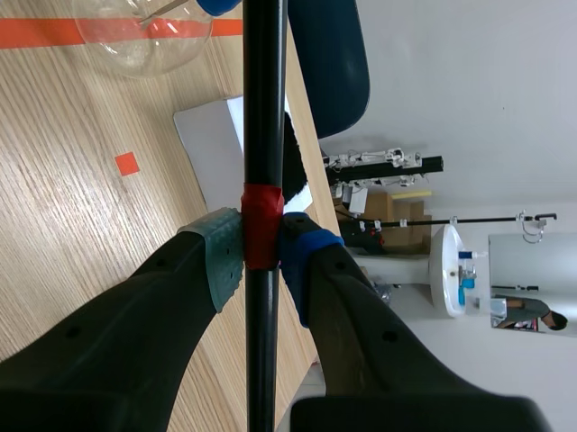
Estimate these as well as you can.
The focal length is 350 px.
So how much further back is the surface at (293, 67) than the surface at (56, 199), then? Answer in centimetres.
=> around 32.8cm
So how much further back is the surface at (419, 317) than the surface at (559, 104), then? Answer in centimetres.
=> around 100.4cm
So how much further back is the surface at (503, 315) than the surface at (248, 234), then? Answer in centimetres.
=> around 225.5cm
Estimate the camera's range to the surface at (272, 44). Answer in centimetres.
=> around 10.3cm
